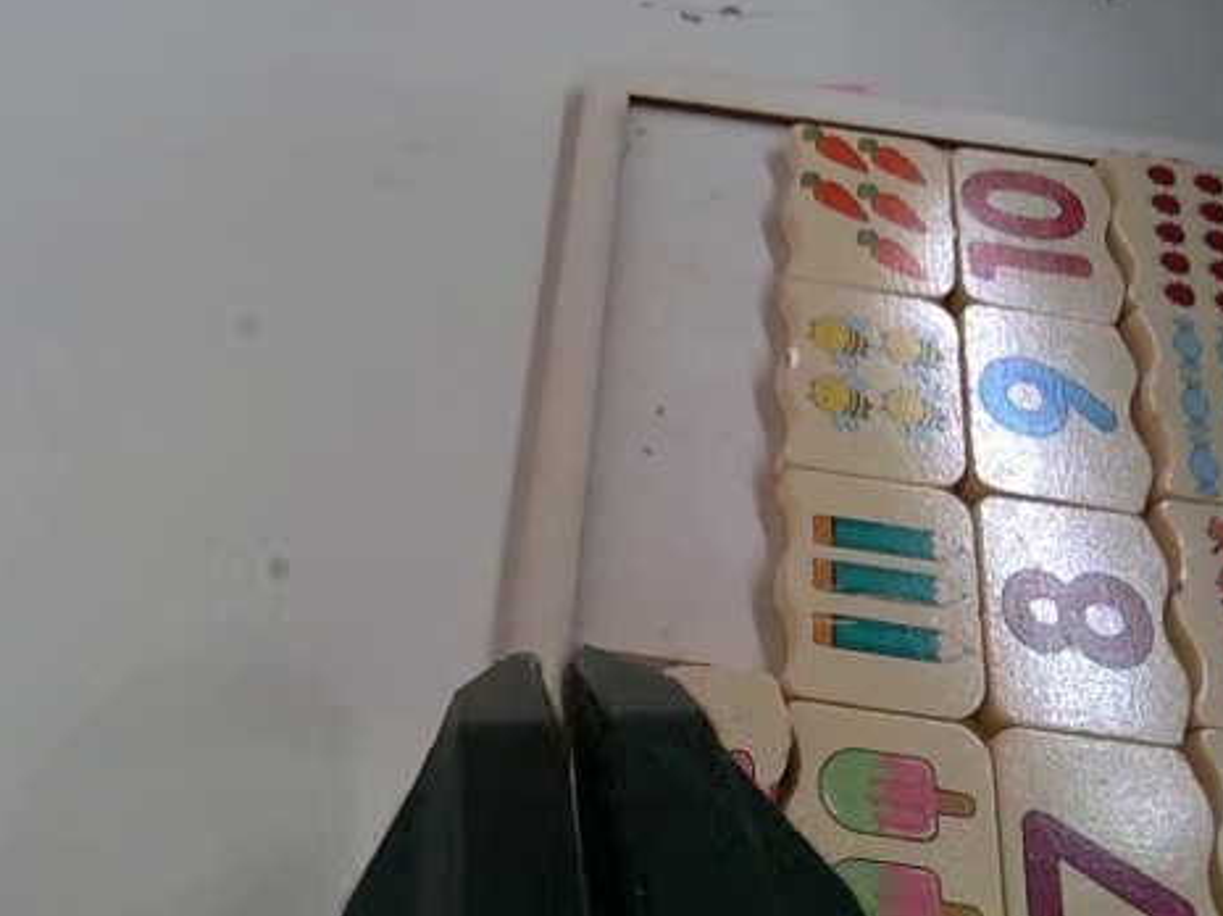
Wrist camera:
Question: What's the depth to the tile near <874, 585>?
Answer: 5.7 inches.

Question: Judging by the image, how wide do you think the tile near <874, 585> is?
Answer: 1.1 inches.

